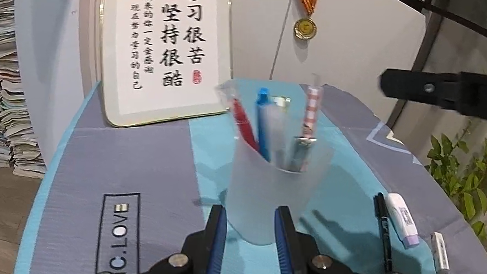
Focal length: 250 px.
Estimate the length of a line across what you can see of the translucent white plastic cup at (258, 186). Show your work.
True size ≈ 6.6 cm
Edges: (230, 181), (311, 196)
Size in the image = √((311 − 230)² + (196 − 181)²) = 82 px
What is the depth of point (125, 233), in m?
0.193
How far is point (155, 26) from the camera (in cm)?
29.2
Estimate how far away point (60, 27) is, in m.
0.428
